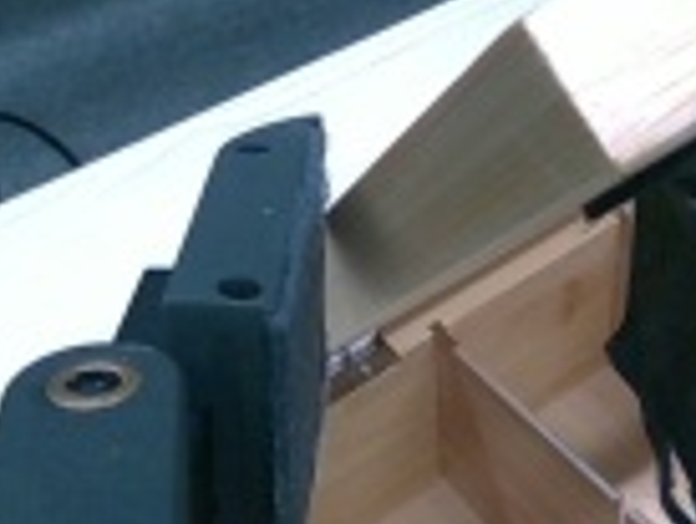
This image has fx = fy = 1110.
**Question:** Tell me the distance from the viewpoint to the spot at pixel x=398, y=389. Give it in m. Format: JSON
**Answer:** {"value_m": 0.312}

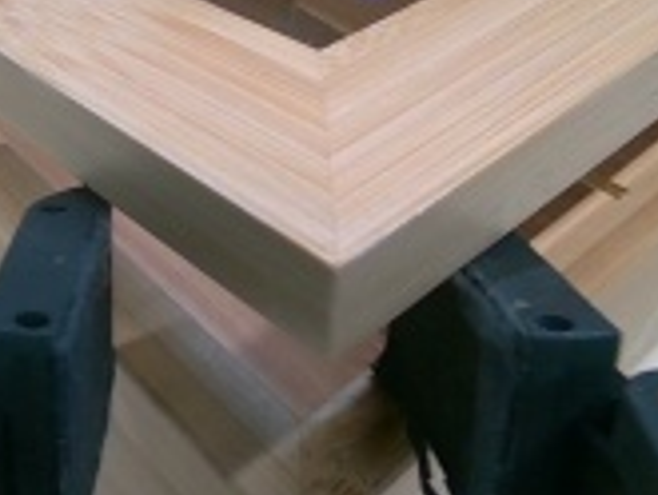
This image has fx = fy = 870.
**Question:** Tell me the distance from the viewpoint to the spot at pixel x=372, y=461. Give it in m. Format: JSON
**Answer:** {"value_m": 0.091}

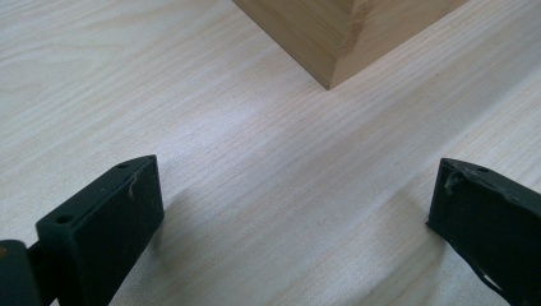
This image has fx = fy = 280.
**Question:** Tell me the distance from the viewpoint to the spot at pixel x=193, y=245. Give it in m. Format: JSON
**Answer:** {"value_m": 0.092}

